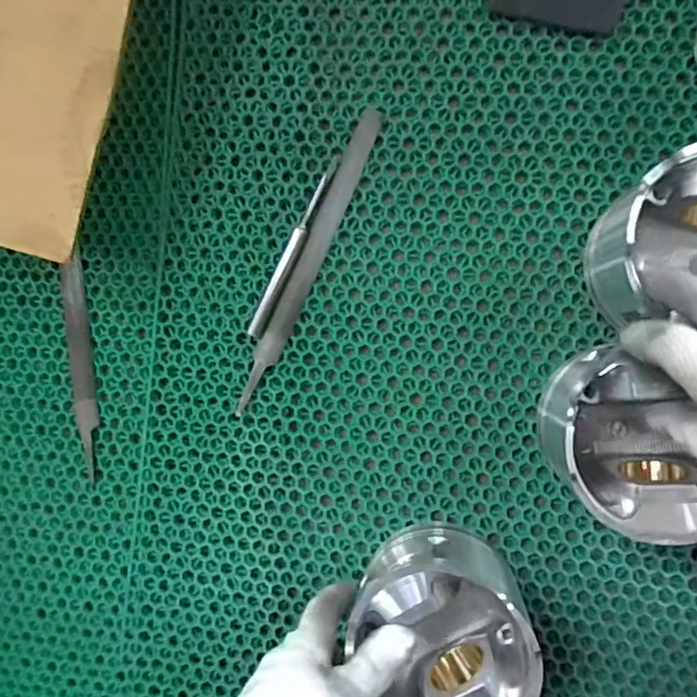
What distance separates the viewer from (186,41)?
0.45 metres

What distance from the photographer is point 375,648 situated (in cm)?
34.0

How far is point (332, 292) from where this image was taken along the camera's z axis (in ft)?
1.44

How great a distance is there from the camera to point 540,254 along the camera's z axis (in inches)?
16.42

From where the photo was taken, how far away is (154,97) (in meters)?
0.46

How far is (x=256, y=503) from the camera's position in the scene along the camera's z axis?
0.45 metres

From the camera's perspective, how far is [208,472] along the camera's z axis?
452 mm

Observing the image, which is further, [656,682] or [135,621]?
[135,621]

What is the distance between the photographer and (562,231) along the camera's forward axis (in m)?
0.41

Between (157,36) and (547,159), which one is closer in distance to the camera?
(547,159)

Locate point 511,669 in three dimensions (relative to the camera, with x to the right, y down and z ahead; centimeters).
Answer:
(9.9, 19.3, 35.5)

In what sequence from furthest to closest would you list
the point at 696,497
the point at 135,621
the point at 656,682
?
the point at 135,621
the point at 656,682
the point at 696,497

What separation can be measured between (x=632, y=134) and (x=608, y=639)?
35.1 centimetres

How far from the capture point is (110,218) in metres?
0.47

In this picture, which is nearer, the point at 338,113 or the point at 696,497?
the point at 696,497

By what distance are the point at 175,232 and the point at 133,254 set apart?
0.129 feet

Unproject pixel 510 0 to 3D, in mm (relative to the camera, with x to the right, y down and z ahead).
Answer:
(114, -245, 415)

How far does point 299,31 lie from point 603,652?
0.50 meters

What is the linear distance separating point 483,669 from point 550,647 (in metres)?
0.09

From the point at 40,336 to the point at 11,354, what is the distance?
0.096ft

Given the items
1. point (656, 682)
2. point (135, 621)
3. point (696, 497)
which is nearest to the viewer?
point (696, 497)

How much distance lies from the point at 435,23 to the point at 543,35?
0.250 ft

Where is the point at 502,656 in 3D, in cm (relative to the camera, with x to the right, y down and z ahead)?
(9.4, 18.8, 36.1)
